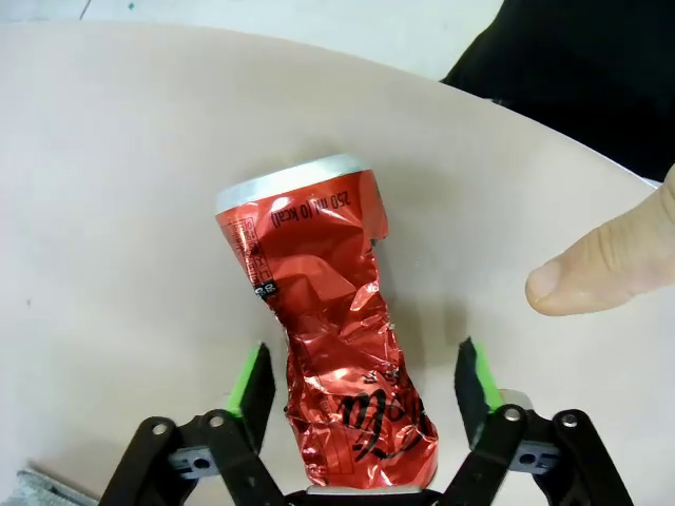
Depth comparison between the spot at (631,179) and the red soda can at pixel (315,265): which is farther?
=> The spot at (631,179)
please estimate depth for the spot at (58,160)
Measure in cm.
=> 13.7cm
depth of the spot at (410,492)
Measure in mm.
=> 75mm
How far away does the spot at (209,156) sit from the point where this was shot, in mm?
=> 138mm
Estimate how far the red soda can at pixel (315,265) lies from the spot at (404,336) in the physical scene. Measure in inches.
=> 2.8in
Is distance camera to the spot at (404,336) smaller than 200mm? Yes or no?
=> Yes
